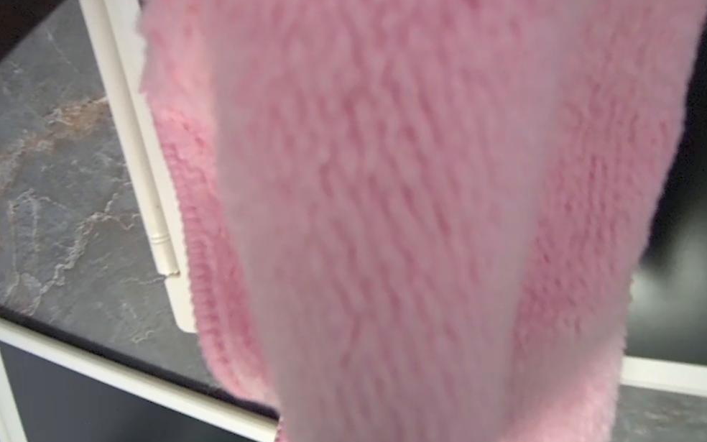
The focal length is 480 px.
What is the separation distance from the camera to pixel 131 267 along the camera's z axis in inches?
6.86

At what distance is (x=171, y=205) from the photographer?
148mm

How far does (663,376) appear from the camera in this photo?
0.373ft

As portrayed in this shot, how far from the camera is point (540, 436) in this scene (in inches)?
3.78

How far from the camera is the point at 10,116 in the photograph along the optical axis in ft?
0.547

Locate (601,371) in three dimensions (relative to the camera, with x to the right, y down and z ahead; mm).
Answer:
(46, 25, 89)

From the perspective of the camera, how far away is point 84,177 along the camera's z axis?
6.50 inches

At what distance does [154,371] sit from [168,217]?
2.75 inches

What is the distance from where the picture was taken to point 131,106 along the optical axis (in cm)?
13.9

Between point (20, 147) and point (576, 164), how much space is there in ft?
0.581

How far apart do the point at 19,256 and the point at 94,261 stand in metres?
0.040

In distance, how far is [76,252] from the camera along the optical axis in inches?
7.18

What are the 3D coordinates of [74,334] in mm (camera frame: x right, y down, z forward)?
(-108, 40, 206)

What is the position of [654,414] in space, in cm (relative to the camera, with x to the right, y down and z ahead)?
(7.4, 4.3, 11.9)

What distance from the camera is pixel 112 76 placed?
0.446ft
